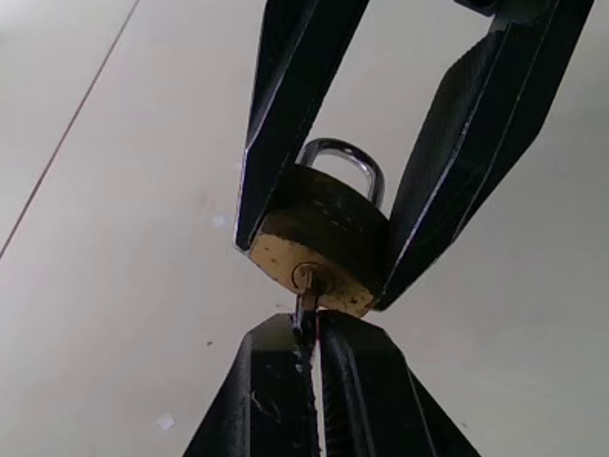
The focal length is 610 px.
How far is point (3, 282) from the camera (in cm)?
24.9
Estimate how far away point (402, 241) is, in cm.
9.7
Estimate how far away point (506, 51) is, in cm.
9.3
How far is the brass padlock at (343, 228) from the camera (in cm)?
10.2
